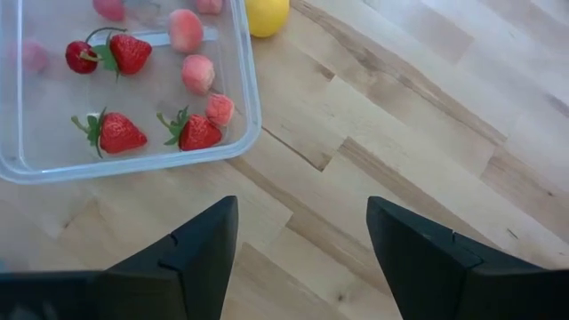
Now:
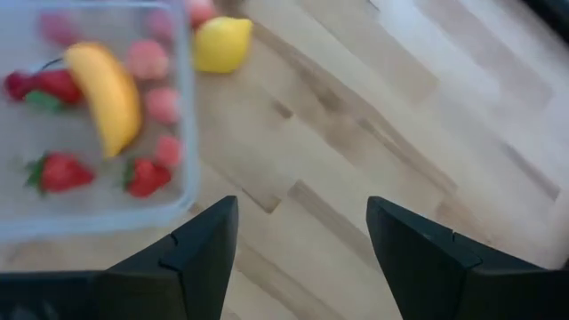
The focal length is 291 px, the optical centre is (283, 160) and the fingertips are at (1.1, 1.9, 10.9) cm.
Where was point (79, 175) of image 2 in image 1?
[134, 134]
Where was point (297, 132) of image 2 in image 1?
[340, 91]
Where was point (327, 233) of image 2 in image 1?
[380, 188]
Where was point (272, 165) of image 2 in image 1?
[320, 124]
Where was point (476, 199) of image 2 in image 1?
[527, 150]
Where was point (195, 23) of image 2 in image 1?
out of view
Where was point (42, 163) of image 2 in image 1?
[102, 120]
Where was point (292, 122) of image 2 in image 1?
[334, 82]
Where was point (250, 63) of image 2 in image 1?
[288, 30]
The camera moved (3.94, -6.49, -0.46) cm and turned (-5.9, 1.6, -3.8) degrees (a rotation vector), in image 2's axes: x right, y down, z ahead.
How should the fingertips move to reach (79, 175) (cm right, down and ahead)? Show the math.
Match in image 1: (134, 134)
Lens distortion: small
With the camera's turn undone = (134, 134) rotated by (5.9, -1.6, 3.8) degrees = (124, 92)
Shift in y = 92 - 175 = -83 px
Pixels from centre = 92 - 160 = -68 px
Depth = (focal length * move down - pixels from centre * move ahead) / shift = (291 * (-6.49) - (-68) * (-0.46)) / (-83) = (-1888.59 - 31.28) / (-83) = -1919.87 / (-83) = 23.1 cm
Right of the camera ≈ -16.4 cm
Down from the camera ≈ 1.2 cm
Offset = (right, down, depth) - fingertips = (-16.4, 1.2, 23.1) - (1.1, 1.9, 10.9) = (-17.5, -0.7, 12.2) cm
Between the fingers? no
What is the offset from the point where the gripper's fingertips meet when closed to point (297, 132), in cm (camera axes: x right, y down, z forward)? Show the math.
Match in image 1: (340, 91)
Lens distortion: small
With the camera's turn undone = (340, 91) rotated by (5.9, -1.6, 3.8) degrees = (339, 63)
Shift in y = 63 - 132 = -69 px
Pixels from centre = 63 - 160 = -97 px
Depth = (focal length * move down - pixels from centre * move ahead) / shift = (291 * (-6.49) - (-97) * (-0.46)) / (-69) = (-1888.59 - 44.62) / (-69) = -1933.21 / (-69) = 28.0 cm
Right of the camera = (x - centre x) * depth / focal length = (297 - 283) * 28.0 / 291 = 1.3 cm
Down from the camera = (y - centre y) * depth / focal length = (132 - 160) * 28.0 / 291 = -2.7 cm
Offset = (right, down, depth) - fingertips = (1.3, -2.7, 28.0) - (1.1, 1.9, 10.9) = (0.2, -4.6, 17.1) cm
Between the fingers? no
